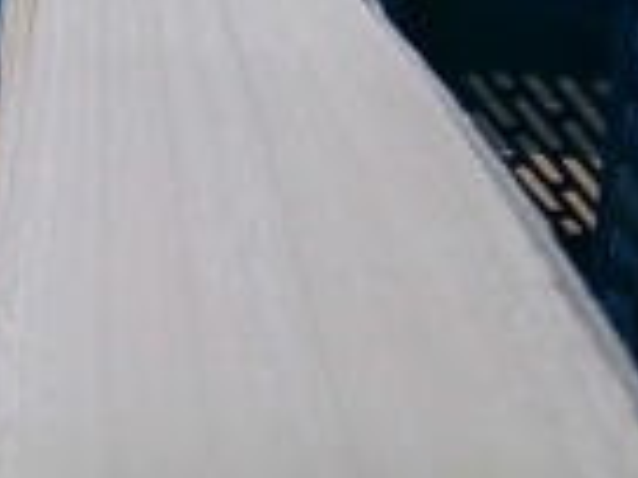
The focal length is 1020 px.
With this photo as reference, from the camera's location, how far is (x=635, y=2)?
233 millimetres

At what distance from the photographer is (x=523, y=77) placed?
370 millimetres

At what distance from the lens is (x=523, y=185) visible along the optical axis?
1.352 feet

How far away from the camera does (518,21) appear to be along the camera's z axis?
0.351 meters

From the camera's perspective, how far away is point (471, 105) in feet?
1.270

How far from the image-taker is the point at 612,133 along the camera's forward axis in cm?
25.4
